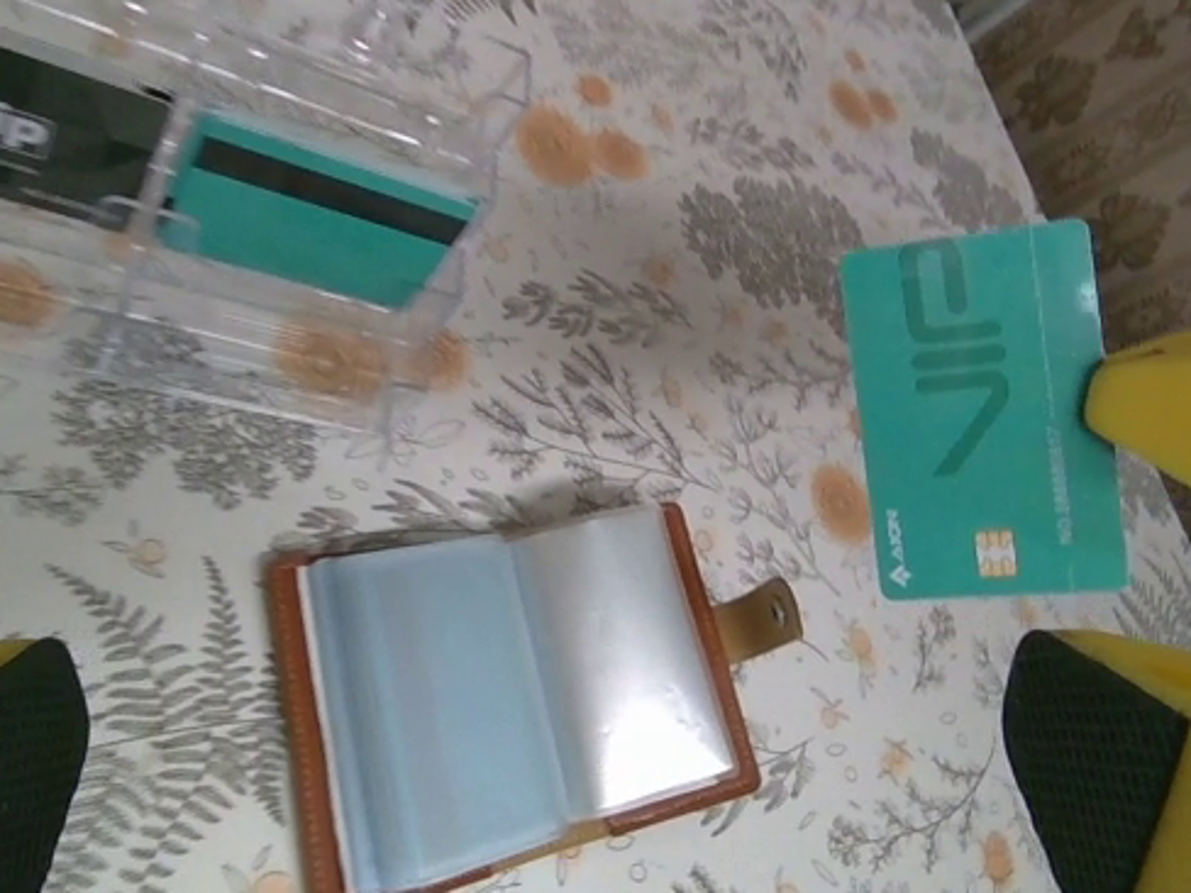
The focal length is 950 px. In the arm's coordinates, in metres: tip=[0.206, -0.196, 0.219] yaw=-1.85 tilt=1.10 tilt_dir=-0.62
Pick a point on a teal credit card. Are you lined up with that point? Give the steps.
Teal credit card: at (972, 330)
Where the gripper would land, going straight down: (98, 821)
Offset right in the picture ~ 0.131 m
Offset up in the picture ~ 0.093 m
Picture right, in the arm's axes = (cos(yaw), sin(yaw)) = (cos(-1.85), sin(-1.85)) = (-0.276, -0.961)
Picture up, in the arm's axes = (-sin(yaw), cos(yaw)) = (0.961, -0.276)
Move = offset right * picture right + offset up * picture up = 0.131 * (-0.276, -0.961) + 0.093 * (0.961, -0.276) = (0.053, -0.152) m
Target = tip + move = (0.206, -0.196) + (0.053, -0.152) = (0.259, -0.348) m
Distance to move = sqrt(0.053**2 + (-0.152)**2) = 0.161 m
Lined up (within 0.02 m)? 0.161 >= 0.02, so no
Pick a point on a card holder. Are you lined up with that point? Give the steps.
Card holder: at (755, 623)
Where the gripper would land, going straight down: (98, 821)
Offset right in the picture ~ 0.197 m
Offset up in the picture ~ 0.067 m
Picture right, in the arm's axes = (cos(yaw), sin(yaw)) = (cos(-1.85), sin(-1.85)) = (-0.276, -0.961)
Picture up, in the arm's axes = (-sin(yaw), cos(yaw)) = (0.961, -0.276)
Move = offset right * picture right + offset up * picture up = 0.197 * (-0.276, -0.961) + 0.067 * (0.961, -0.276) = (0.010, -0.208) m
Target = tip + move = (0.206, -0.196) + (0.010, -0.208) = (0.216, -0.404) m
Distance to move = sqrt(0.010**2 + (-0.208)**2) = 0.208 m
Lined up (within 0.02 m)? 0.208 >= 0.02, so no
